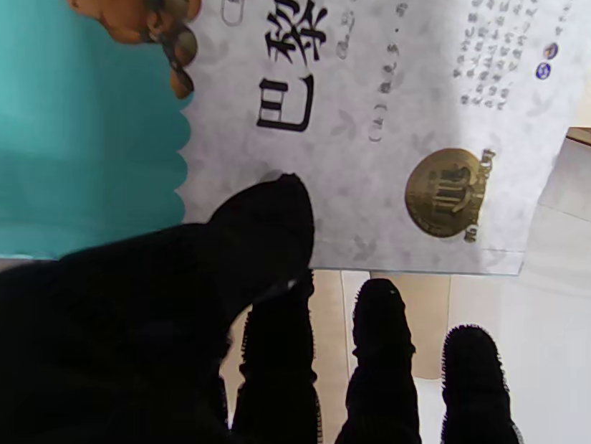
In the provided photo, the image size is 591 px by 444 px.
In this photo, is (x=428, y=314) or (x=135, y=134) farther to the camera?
(x=428, y=314)

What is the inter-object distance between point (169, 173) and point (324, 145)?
43 millimetres

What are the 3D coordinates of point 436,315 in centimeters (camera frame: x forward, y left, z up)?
(43.4, -15.6, -10.4)

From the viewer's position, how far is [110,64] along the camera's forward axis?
90mm

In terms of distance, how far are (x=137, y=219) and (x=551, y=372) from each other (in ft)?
1.479

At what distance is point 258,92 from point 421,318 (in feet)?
1.285

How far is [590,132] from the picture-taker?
1.551 feet

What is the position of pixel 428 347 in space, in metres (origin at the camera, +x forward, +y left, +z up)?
(0.422, -0.143, -0.134)

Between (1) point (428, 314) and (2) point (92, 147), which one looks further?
(1) point (428, 314)

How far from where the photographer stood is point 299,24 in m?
0.092

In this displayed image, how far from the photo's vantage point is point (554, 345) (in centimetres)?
40.9

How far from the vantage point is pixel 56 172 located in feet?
0.314

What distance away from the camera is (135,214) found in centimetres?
10.4

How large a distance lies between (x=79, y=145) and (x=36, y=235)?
0.084 feet

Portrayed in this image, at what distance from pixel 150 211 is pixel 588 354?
0.471 m

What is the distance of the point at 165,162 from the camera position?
0.103 m

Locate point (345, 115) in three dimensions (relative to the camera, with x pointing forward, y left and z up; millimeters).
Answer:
(106, -14, 29)

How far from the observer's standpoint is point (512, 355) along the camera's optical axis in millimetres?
410

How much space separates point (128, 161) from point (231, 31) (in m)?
0.041

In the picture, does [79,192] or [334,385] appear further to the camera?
[334,385]

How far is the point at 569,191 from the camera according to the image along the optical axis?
461 mm
